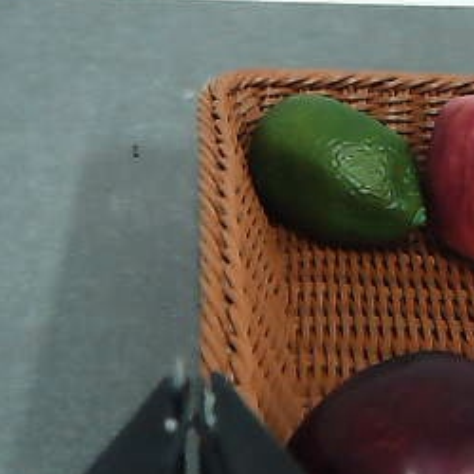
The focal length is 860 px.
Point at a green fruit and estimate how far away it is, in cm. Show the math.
Position in the image: (334, 171)
Edges: (254, 134), (426, 220)
Size in pixels = √((426 - 254)² + (220 - 134)²) = 192 px
Physical size ≈ 8.2 cm
Depth = focal length · physical size / size in pixels = 860 · 8.2 / 192 = 36.7 cm
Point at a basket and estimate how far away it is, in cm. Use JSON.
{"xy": [300, 313], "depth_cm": 33.7}
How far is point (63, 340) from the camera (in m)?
0.332
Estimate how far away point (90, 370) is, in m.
0.318
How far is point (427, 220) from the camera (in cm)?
37.1
